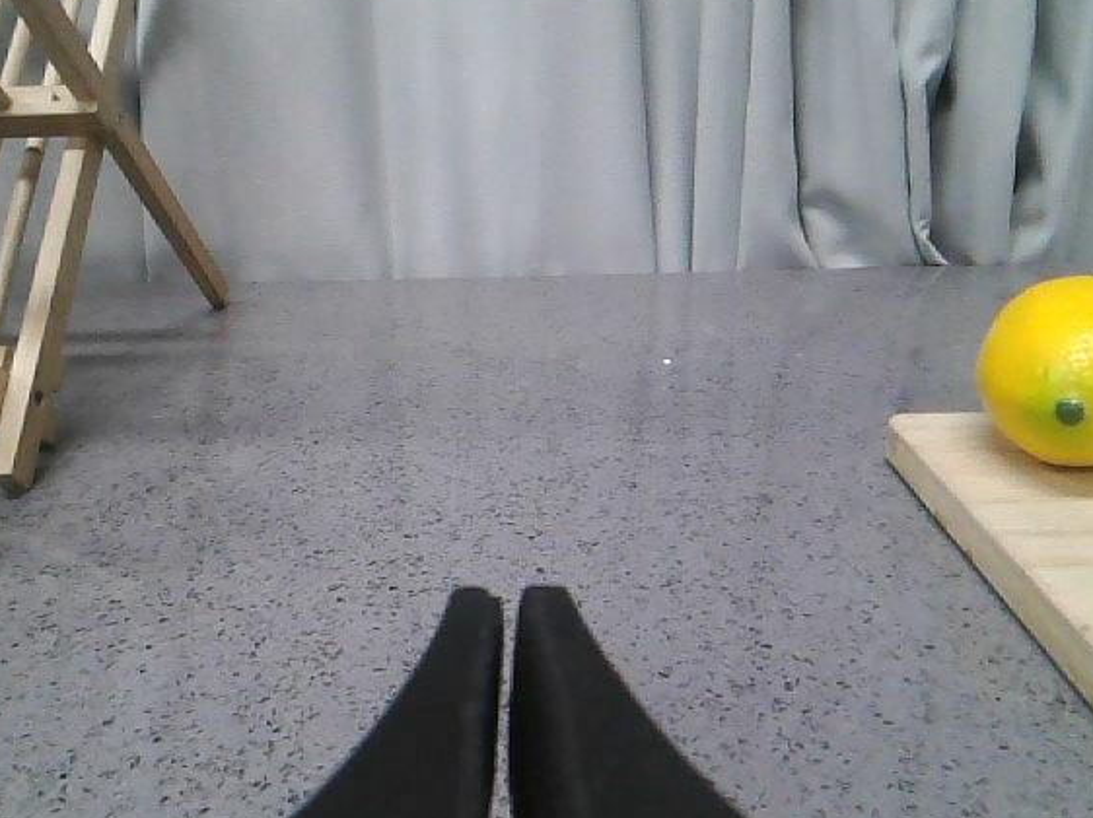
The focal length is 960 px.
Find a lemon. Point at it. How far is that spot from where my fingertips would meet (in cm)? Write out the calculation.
Where the fingertips would meet: at (507, 654), depth ≈ 11.6 cm
Lemon: at (1057, 352), depth ≈ 31.5 cm
Ahead = object depth − fingertip depth = 31.5 − 11.6 = 19.9 cm
Right of the fingertips ≈ 17.8 cm
Down from the fingertips ≈ -4.3 cm
Total distance = √(ahead² + right² + down²) = √(19.9² + 17.8² + (-4.3)²) = 27.0 cm
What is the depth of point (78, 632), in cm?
29.8
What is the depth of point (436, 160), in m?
0.69
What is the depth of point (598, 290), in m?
0.66
